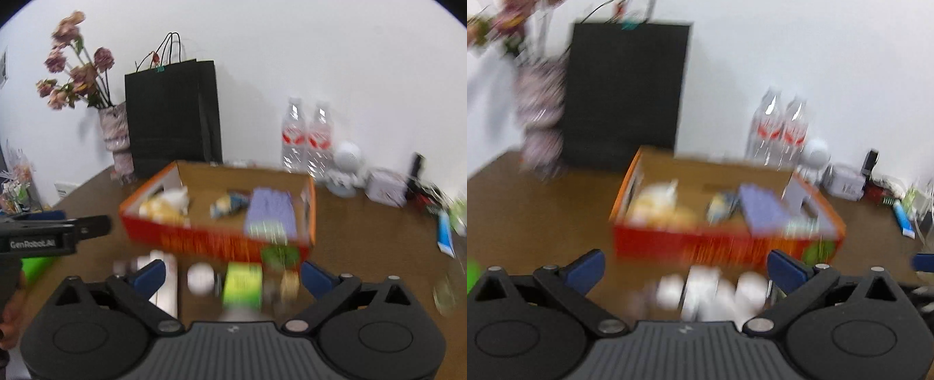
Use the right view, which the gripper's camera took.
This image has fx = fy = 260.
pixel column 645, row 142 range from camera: 50.5 centimeters
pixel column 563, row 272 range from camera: 9.5 centimeters
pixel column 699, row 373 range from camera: 4.4 centimeters
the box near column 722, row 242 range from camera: 30.8 centimeters
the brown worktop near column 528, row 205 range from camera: 38.6 centimeters
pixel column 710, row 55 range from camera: 53.1 centimeters
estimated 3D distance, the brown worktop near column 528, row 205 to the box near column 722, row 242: 34.8 centimeters
